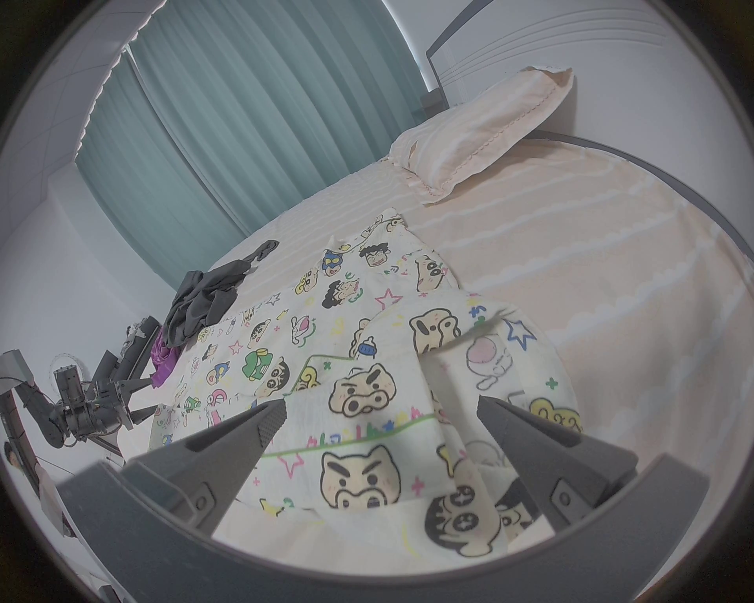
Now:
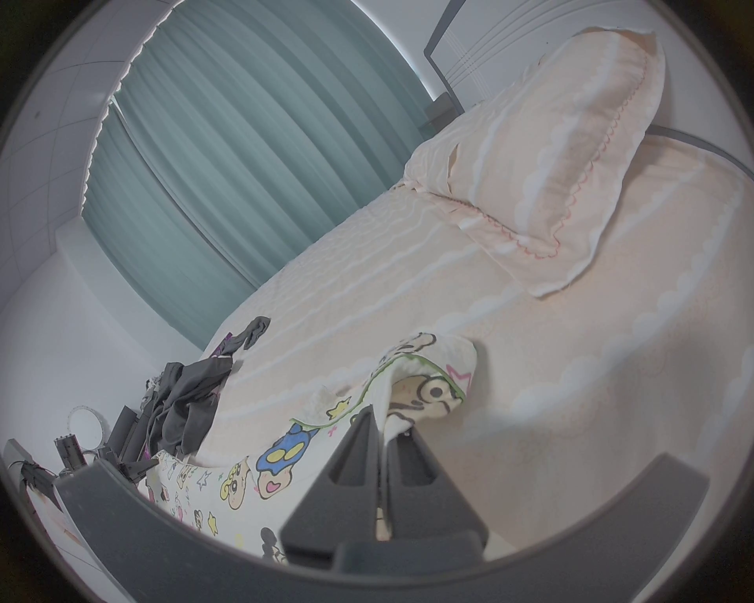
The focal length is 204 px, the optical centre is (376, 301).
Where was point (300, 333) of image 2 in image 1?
[310, 238]
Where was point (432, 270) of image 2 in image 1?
[389, 202]
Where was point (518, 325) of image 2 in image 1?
[414, 214]
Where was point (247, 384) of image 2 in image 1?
[268, 271]
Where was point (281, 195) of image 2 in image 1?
[282, 153]
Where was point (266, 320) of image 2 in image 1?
[275, 243]
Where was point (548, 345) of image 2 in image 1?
[422, 217]
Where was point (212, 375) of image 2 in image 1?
[233, 274]
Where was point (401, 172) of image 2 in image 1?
[388, 149]
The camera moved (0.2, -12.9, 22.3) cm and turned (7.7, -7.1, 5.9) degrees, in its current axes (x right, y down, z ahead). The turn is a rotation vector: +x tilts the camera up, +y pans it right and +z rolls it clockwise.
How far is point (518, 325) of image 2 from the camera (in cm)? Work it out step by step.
In image 1: (414, 214)
Lens distortion: too large to triangulate
Depth by eye ≈ 11.6 cm
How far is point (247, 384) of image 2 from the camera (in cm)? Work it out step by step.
In image 1: (268, 271)
Lens distortion: too large to triangulate
Depth by eye ≈ 30.0 cm
